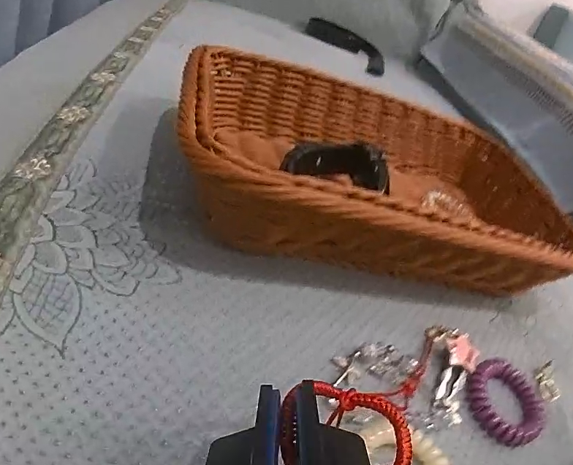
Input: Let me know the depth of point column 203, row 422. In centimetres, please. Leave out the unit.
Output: 15.7
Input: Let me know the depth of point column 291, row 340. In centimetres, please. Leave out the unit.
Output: 20.5
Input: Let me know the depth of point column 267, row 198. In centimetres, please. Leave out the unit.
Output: 18.8
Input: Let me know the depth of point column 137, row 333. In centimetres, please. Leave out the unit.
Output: 18.0
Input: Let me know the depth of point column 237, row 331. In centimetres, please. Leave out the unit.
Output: 19.9
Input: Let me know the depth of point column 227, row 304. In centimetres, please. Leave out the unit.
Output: 21.0
